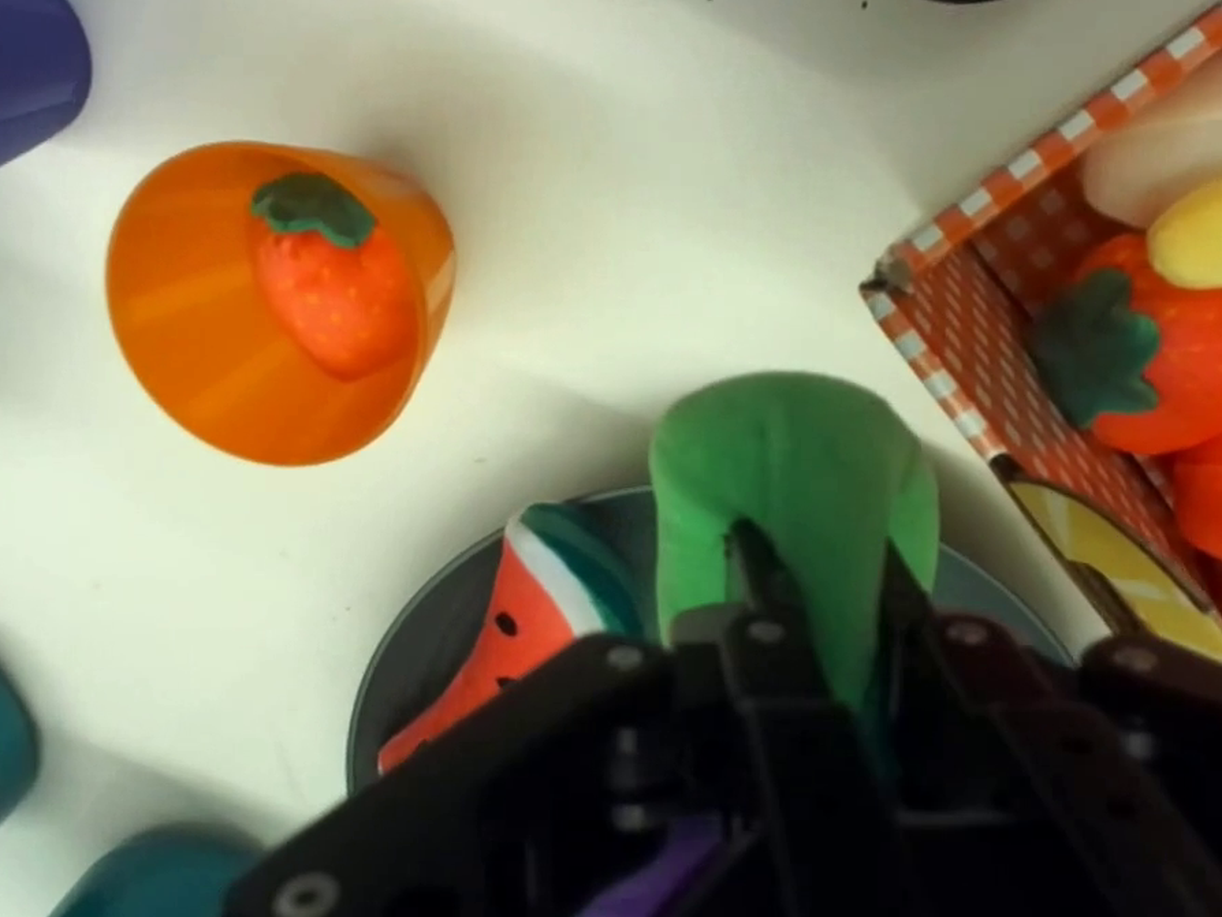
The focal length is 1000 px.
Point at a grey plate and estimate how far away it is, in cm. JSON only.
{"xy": [435, 627], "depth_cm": 32.7}
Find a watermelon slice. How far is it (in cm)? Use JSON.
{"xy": [563, 600], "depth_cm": 27.2}
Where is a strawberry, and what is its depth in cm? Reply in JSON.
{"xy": [326, 258], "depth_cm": 25.1}
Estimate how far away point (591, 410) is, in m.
0.314
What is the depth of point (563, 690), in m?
0.114
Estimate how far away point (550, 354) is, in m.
0.310
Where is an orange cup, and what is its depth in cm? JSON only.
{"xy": [223, 368], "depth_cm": 26.0}
